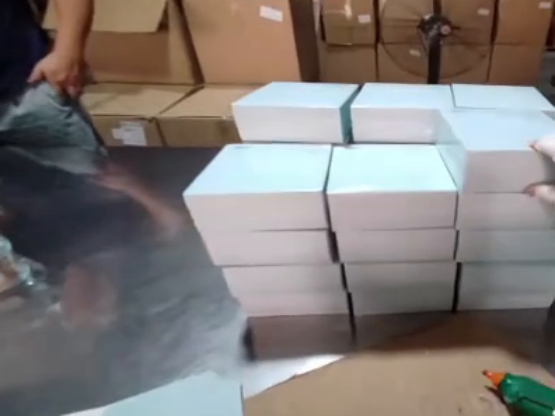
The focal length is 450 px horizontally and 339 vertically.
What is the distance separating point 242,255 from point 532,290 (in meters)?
0.34

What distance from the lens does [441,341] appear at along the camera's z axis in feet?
1.67

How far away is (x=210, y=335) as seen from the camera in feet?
1.99

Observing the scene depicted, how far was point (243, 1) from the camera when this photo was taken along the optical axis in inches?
62.59

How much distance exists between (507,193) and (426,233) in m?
0.10

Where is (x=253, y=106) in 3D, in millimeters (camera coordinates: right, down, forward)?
(-23, -154, 545)

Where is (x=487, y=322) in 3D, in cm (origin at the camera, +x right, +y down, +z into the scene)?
(26.1, 19.7, 52.0)

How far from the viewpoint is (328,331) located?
1.959 feet

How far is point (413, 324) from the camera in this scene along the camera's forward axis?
54.7 centimetres

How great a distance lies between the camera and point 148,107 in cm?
162.3

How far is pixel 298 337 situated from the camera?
610 mm

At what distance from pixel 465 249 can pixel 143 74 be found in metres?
1.50

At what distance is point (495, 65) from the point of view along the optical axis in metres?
2.27

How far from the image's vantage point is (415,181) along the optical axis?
0.42 m

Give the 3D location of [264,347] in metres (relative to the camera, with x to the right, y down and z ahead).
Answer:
(-0.014, 0.242, 0.621)
